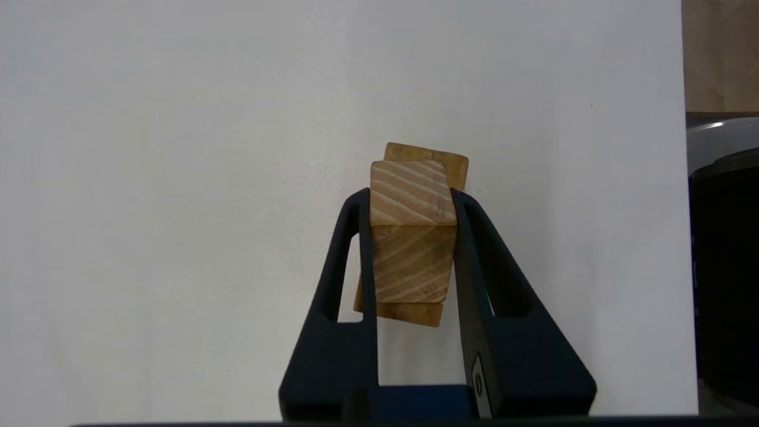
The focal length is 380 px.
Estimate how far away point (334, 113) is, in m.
0.183
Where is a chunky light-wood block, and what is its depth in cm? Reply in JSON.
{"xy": [412, 212], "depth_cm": 11.6}
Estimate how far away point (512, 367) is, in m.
0.070
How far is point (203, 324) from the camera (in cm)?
16.7
